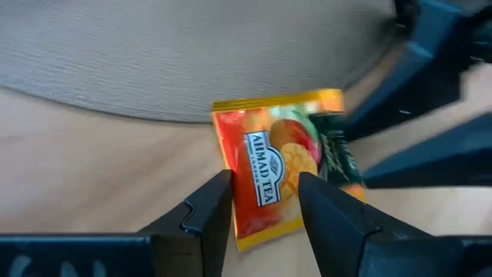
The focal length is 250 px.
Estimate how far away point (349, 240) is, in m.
0.067
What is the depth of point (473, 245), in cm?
3.6
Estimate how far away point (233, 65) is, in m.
0.120
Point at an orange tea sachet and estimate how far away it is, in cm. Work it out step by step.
Location: (280, 131)
Edge pixels: (276, 96), (301, 226)
Size in the image = √((301 - 276)² + (226 - 96)²) = 132 px
Physical size ≈ 6.4 cm
Depth = focal length × physical size / size in the image = 250 × 6.4 / 132 = 12.1 cm
